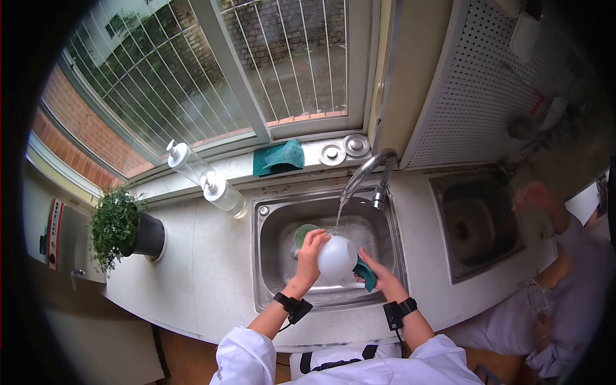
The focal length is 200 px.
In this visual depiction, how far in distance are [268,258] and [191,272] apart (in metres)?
0.34

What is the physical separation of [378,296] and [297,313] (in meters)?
0.28

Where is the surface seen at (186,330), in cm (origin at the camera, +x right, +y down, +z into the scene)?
(-55.7, 52.9, 52.0)

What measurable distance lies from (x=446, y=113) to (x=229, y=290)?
0.84 meters

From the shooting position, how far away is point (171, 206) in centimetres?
72.0

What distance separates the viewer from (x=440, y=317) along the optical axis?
489 mm

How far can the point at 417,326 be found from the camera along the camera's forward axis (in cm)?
34.6

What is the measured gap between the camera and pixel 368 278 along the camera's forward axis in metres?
0.47

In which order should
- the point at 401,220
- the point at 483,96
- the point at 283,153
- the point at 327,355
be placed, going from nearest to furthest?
the point at 483,96 < the point at 327,355 < the point at 283,153 < the point at 401,220

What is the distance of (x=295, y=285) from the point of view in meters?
0.42

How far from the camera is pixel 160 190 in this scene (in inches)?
25.09

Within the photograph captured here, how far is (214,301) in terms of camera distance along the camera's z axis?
1.851ft

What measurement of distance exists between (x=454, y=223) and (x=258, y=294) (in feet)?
2.91

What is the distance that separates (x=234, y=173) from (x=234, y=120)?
11.63 inches

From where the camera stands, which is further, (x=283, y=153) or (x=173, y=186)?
(x=173, y=186)

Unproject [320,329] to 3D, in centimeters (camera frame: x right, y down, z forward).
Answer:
(-1.2, 40.1, 51.9)

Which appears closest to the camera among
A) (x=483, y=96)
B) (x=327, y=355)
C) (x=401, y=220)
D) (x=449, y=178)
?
(x=483, y=96)

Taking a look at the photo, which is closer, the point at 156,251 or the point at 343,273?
the point at 343,273

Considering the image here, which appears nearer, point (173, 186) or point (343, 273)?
point (343, 273)

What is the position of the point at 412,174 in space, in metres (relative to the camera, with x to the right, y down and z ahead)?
(0.324, -0.097, 0.668)

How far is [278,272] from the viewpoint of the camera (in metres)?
0.75

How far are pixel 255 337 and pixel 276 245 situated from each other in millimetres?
533

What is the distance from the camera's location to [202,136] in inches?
29.49
